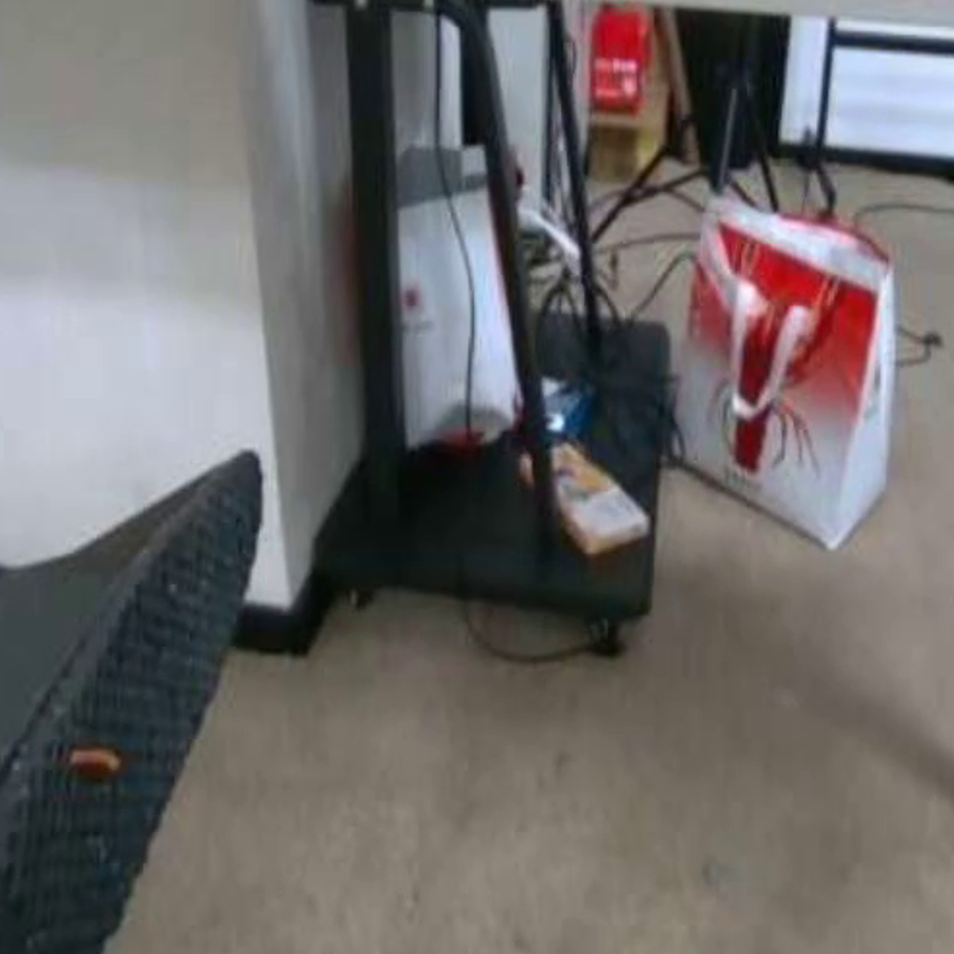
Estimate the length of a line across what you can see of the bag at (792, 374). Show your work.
Actual size ≈ 31.1 cm
Endpoints: (684, 360), (893, 387)
Size in the image = √((893 − 684)² + (387 − 360)²) = 211 px
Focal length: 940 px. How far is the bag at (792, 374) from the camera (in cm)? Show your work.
Depth = focal length × actual size ÷ size in the image = 940 × 31.1 ÷ 211 = 138.5 cm
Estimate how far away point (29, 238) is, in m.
0.985
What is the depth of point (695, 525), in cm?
136.2
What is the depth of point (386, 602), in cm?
122.0
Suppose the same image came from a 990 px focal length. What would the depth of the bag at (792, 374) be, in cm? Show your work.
Depth = focal length × actual size ÷ size in the image = 990 × 31.1 ÷ 211 = 145.9 cm
